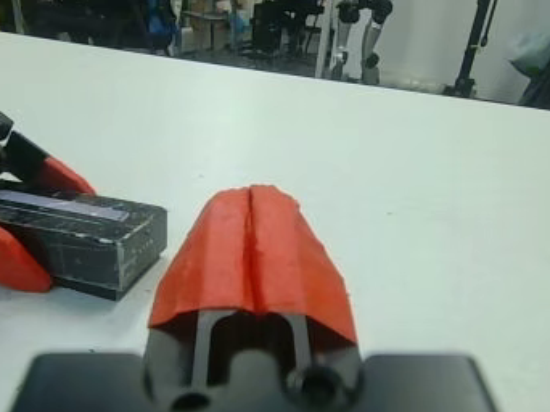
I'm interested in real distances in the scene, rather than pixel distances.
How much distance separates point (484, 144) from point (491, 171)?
0.069 metres

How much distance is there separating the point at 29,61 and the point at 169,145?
0.358 meters

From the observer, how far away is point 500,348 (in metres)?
0.228

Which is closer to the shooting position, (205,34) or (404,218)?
(404,218)

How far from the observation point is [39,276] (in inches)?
9.30

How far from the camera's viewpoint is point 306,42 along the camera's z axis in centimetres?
335.7

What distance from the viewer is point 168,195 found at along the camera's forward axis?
0.333 meters

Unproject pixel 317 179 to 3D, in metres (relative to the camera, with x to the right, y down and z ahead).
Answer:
(0.032, -0.020, 0.374)

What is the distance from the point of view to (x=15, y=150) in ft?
0.873

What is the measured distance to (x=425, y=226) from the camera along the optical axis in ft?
1.060

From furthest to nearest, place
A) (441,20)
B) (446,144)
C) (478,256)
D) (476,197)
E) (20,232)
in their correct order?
1. (441,20)
2. (446,144)
3. (476,197)
4. (478,256)
5. (20,232)

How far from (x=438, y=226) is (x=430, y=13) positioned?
2841 millimetres

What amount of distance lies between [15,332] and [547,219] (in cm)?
33.9

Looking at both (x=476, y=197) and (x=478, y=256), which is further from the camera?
(x=476, y=197)

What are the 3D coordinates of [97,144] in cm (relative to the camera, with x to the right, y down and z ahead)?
(-15.0, -5.2, 40.1)

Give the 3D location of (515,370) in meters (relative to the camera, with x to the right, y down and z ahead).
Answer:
(0.107, 0.074, 0.216)

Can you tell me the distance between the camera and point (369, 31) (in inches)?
105.27

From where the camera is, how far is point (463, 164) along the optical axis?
422mm

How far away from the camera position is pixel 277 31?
3.379 meters

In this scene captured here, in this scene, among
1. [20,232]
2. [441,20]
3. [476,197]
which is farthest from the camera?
[441,20]

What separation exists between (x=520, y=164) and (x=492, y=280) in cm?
19.7

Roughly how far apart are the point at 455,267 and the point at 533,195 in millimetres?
140

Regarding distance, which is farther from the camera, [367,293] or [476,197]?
[476,197]
